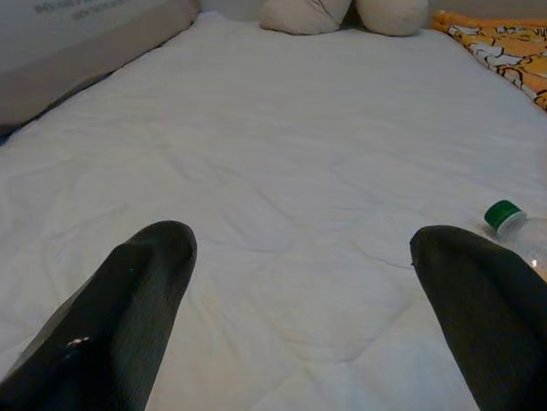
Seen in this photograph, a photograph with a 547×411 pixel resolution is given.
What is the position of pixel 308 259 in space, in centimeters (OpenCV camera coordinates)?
(3.1, 4.8, 31.8)

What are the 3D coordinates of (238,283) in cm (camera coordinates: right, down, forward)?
(-2.8, 6.4, 29.5)

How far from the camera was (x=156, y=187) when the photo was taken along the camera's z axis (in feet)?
1.29

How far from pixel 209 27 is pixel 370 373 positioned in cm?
101.5

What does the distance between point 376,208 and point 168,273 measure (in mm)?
324

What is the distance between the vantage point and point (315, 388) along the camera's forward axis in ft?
0.77

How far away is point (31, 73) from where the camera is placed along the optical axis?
522 mm

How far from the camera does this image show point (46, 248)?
1.032ft

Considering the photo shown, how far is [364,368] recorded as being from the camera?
245 millimetres

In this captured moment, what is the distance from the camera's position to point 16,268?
0.971 feet

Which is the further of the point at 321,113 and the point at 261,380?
the point at 321,113

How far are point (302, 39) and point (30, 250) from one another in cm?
83.1

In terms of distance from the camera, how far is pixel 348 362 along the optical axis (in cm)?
24.7

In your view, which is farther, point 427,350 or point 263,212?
point 263,212

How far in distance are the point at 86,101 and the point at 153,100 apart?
105mm

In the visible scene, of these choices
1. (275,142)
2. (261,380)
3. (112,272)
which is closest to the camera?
(112,272)

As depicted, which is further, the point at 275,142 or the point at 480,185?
the point at 275,142

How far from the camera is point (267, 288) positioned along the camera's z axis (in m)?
0.29

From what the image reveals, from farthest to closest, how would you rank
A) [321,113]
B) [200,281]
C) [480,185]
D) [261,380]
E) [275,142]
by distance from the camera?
[321,113] → [275,142] → [480,185] → [200,281] → [261,380]

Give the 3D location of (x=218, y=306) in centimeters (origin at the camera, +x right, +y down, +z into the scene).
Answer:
(-4.2, 7.8, 27.6)

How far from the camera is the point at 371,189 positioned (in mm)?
406

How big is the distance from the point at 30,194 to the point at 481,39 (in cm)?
108.3

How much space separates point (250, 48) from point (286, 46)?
0.09m
